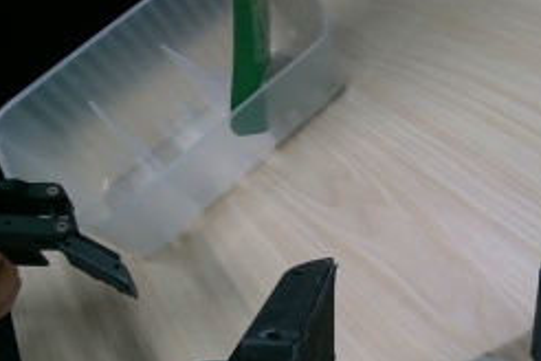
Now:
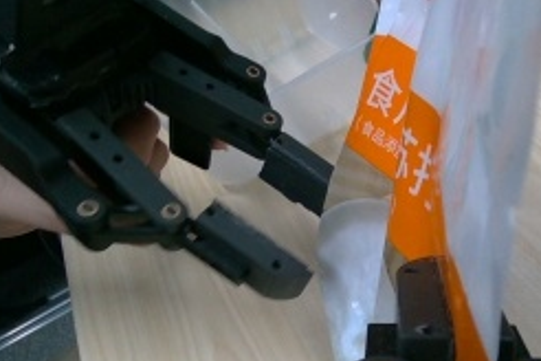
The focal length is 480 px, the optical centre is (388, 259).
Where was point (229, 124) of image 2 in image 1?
moved
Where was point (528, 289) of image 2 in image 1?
[373, 307]
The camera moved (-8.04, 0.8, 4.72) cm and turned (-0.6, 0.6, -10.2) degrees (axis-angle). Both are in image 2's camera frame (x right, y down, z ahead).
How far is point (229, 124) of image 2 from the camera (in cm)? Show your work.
Same point in image 1: it moved, so can't triangulate
Depth ≈ 18.4 cm
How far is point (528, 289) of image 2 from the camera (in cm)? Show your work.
Same point in image 1: (373, 307)
Lens distortion: small
Without the rotation = (373, 307) rotated by (0.6, -0.6, 10.2) degrees = (360, 298)
Disparity in x = 360 − 528 = -168 px
Pixels from centre = 360 − 388 = -28 px
Depth = (focal length × move right − pixels from centre × move ahead) ÷ disparity = (480 × (-8.04) − (-28) × 4.72) ÷ (-168) = (-3859.2 − (-132.16)) ÷ (-168) = -3727.04 ÷ (-168) = 22.2 cm
